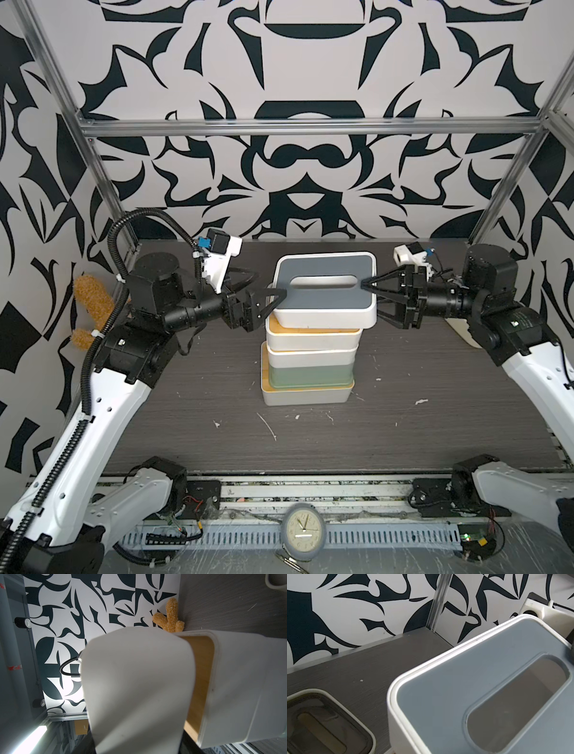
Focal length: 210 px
Question: I'm wondering how far the surface at (373, 622) is from the cream box seen at (317, 743). Measure in millimetres. Roughly is fine. Number only.
Answer: 449

Question: what is distance of the cream box seen at (317, 743) to the camera
Measure in millimetres. Roughly is fine. Number only.
Answer: 424

Question: What's the camera depth reading for the surface at (373, 622) in millimetres? Roughly is fine. Number only.
Answer: 785

Question: checking depth order, the surface at (313, 620) or the surface at (444, 735) nearer the camera?
Answer: surface at (444, 735)

